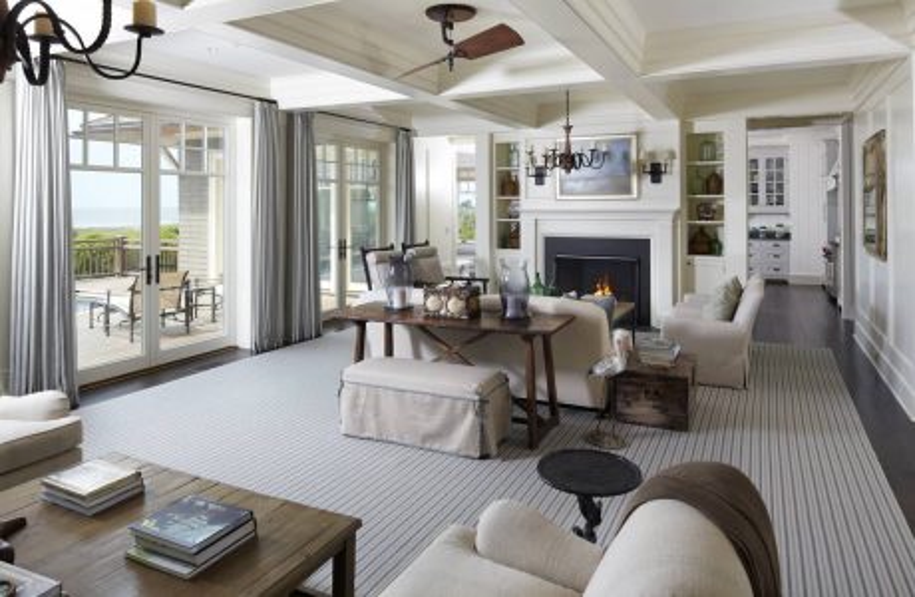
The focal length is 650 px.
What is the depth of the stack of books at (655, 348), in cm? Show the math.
Endpoints: (635, 347), (680, 351)
Real size ≈ 30.4 cm
Size in the image = sqrt((680 - 635)^2 + (351 - 347)^2) = 45 px
Distance = focal length * real size / size in the image = 650 * 30.4 / 45 = 439.1 cm
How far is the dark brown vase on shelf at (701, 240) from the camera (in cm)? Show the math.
Endpoints: (700, 226), (700, 255)
Real size ≈ 36.1 cm
Size in the image = 255 - 226 = 29 px
Distance = focal length * real size / size in the image = 650 * 36.1 / 29 = 809.1 cm
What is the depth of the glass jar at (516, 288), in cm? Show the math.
Endpoints: (514, 258), (514, 319)
Real size ≈ 39.7 cm
Size in the image = 319 - 258 = 61 px
Distance = focal length * real size / size in the image = 650 * 39.7 / 61 = 423.0 cm
